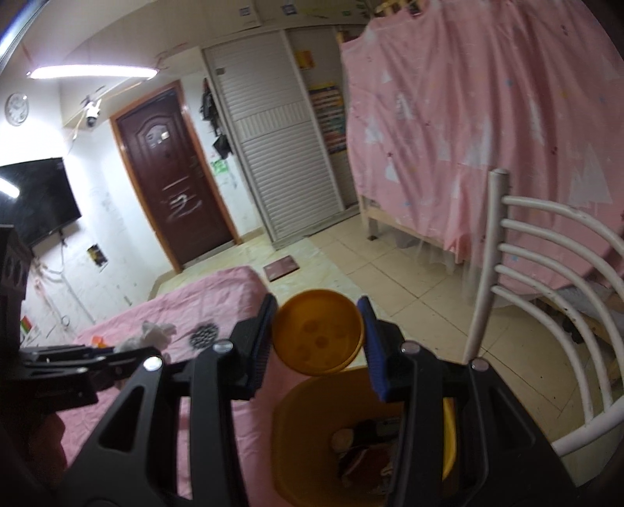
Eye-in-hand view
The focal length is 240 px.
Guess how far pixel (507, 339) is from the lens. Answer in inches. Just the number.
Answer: 29.5
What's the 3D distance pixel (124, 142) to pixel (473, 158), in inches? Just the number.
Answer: 121.1
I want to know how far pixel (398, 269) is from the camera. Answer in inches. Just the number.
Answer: 57.5
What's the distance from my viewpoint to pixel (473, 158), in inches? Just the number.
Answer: 30.8
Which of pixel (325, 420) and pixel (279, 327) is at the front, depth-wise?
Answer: pixel (279, 327)
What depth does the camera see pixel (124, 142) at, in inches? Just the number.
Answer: 72.7
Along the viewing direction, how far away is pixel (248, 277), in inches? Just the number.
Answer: 15.4
